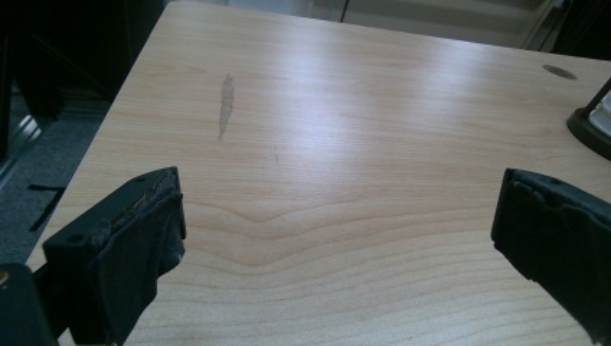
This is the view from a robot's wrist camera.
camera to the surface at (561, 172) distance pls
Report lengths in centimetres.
Roughly 24.6 cm.
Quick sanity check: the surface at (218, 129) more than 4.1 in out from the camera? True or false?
True.
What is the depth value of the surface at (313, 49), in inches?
Depth: 13.6 in.
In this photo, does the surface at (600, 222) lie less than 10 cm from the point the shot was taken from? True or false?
True.
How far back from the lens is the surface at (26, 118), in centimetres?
About 111.3 cm from the camera.
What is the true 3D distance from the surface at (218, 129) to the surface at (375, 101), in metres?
Just about 0.144 m.
